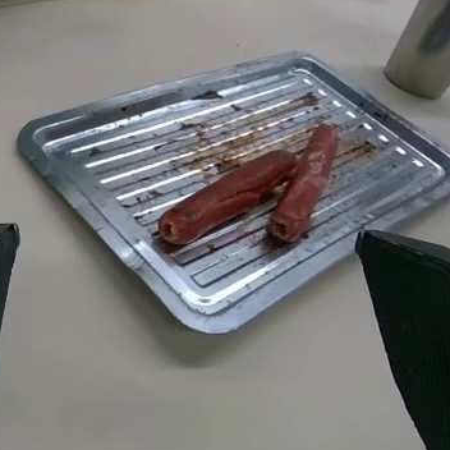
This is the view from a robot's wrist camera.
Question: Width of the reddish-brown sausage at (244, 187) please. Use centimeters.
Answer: 1.8

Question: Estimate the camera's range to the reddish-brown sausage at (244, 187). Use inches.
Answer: 9.0

